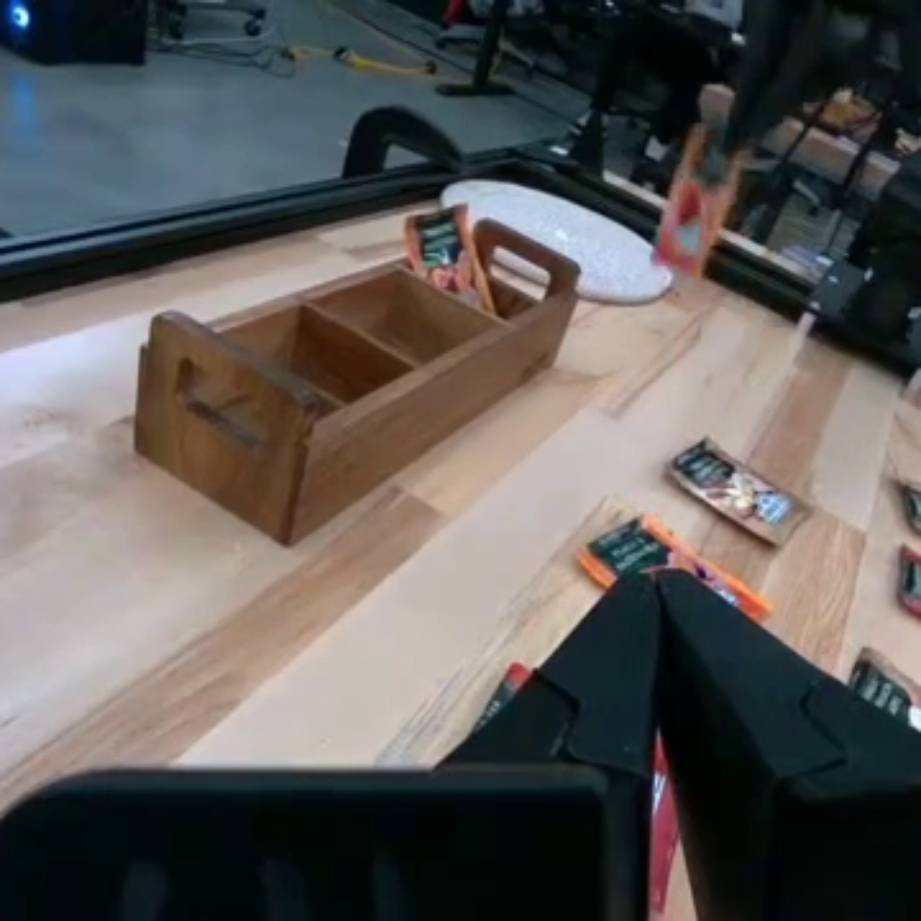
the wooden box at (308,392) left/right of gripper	left
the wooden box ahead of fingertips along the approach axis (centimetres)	17.9
